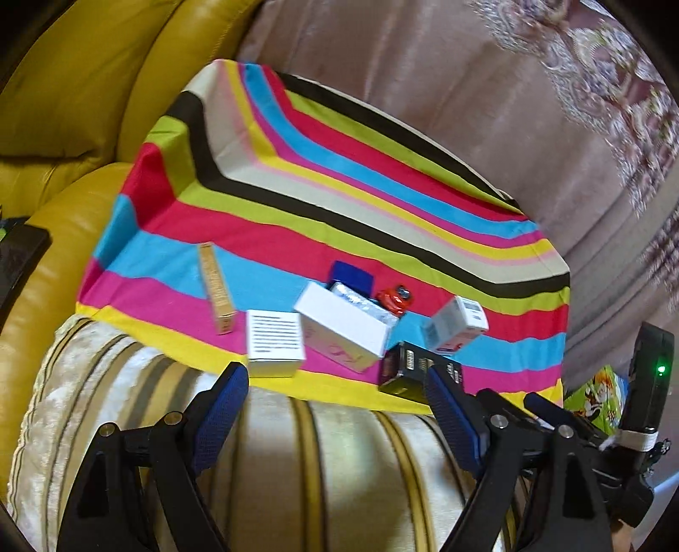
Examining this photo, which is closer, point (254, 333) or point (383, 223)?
point (254, 333)

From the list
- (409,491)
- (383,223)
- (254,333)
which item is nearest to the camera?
(409,491)

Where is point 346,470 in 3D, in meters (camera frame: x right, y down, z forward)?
(0.006, 0.099, 0.122)

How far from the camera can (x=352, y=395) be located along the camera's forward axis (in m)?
0.219

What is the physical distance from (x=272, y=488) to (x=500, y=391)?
342 mm

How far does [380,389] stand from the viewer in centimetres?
23.1

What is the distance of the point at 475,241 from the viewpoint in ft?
1.879

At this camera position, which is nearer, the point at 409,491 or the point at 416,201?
the point at 409,491

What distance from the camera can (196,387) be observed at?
0.129 metres

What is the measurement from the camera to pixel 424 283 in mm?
376

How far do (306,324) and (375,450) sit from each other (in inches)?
4.42

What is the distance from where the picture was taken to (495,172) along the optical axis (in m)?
0.603

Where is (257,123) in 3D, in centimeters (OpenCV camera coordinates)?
(-13.4, -29.6, 37.1)

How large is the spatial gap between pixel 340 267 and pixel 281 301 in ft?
0.241

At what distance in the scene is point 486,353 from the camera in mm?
342

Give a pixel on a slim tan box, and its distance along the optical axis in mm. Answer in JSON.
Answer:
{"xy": [217, 289], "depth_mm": 195}

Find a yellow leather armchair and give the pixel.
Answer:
(64,106)

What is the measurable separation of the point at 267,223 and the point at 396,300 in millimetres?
180

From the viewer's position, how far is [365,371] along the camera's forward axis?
0.240 metres
